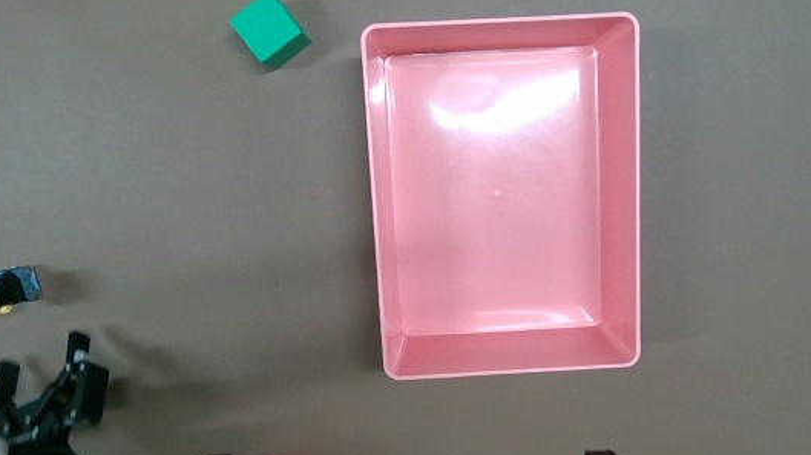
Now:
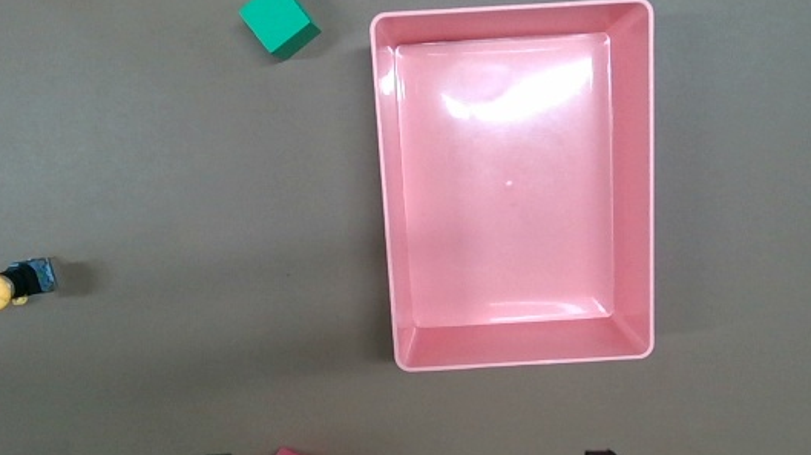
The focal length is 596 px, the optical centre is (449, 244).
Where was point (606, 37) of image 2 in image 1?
[593, 50]
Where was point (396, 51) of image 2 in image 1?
[386, 61]
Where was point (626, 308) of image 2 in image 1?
[612, 317]
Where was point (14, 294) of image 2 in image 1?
out of view
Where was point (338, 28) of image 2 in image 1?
[328, 38]
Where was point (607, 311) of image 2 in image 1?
[594, 320]
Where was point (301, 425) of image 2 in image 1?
[288, 434]
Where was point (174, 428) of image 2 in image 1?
[159, 437]
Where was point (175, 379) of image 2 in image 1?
[161, 388]
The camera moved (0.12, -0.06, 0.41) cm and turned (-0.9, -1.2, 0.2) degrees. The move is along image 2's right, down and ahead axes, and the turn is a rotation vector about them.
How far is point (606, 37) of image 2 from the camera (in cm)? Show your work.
Same point in image 1: (593, 50)
Lens distortion: small
Corrected for the turn = (593, 50) rotated by (0.9, 1.2, -0.2) degrees = (606, 38)
Shift in y = 38 - 37 = 1 px, too small to triangulate
Depth by eye ≈ 59.3 cm
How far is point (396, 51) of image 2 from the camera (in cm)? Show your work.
Same point in image 1: (386, 61)
Lens distortion: small
Corrected for the turn = (386, 61) rotated by (0.9, 1.2, -0.2) degrees = (398, 51)
Shift in x = 398 - 396 = 2 px, too small to triangulate
Depth by eye ≈ 59.8 cm
